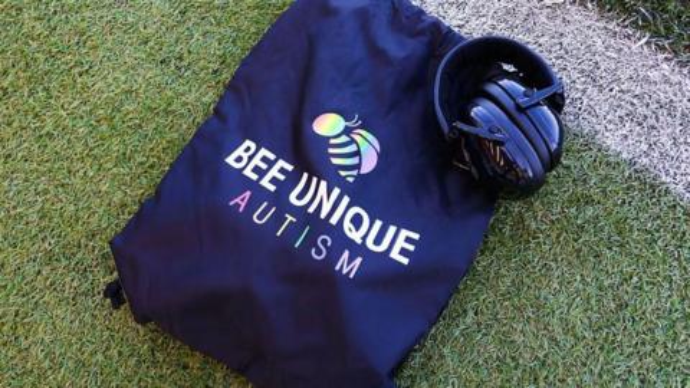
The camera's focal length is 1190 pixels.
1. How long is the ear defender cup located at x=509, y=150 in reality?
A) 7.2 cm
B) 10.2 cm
B) 10.2 cm
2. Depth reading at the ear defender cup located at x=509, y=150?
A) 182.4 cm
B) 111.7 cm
B) 111.7 cm
